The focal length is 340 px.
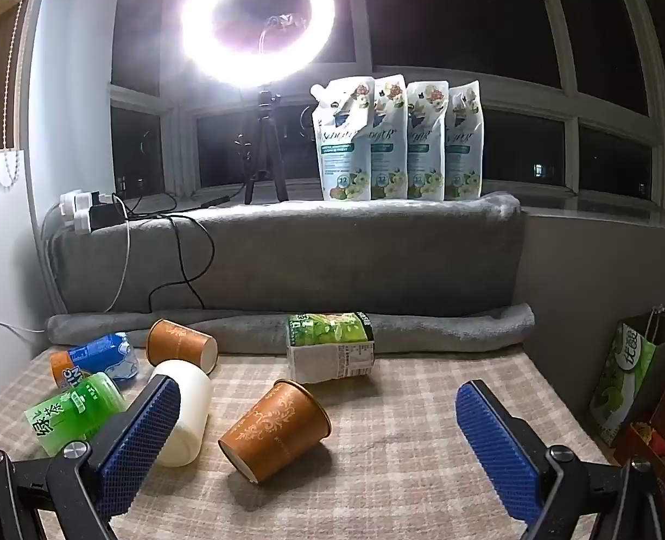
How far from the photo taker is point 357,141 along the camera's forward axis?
0.52m

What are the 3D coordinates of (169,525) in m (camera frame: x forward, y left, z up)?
(0.188, 0.130, -0.207)

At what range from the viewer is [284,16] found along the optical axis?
0.48 m

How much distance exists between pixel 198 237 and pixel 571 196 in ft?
4.60

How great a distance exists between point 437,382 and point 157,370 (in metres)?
0.32

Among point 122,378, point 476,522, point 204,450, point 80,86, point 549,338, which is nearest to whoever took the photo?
point 476,522

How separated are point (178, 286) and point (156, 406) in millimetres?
438

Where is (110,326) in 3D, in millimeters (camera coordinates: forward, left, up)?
(460, 367, -91)

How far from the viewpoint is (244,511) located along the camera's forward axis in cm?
21.3

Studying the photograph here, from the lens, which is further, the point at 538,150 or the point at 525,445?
the point at 538,150

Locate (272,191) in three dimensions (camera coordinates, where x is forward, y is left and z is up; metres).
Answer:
(0.577, 0.105, 0.140)

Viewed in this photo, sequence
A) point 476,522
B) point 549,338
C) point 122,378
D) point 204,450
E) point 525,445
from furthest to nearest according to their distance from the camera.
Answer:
point 549,338 → point 122,378 → point 204,450 → point 476,522 → point 525,445

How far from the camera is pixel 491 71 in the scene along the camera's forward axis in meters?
1.03

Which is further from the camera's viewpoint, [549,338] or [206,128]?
[206,128]

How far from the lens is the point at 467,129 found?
52.2cm

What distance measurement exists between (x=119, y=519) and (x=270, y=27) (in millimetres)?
717

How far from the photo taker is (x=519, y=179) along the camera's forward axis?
116.2 centimetres

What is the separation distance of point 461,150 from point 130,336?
0.64 metres

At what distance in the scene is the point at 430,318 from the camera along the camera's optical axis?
44.0 centimetres

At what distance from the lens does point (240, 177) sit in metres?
1.22

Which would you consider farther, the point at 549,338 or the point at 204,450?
the point at 549,338

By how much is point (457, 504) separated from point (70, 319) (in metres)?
0.64

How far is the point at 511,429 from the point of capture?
7.2 cm
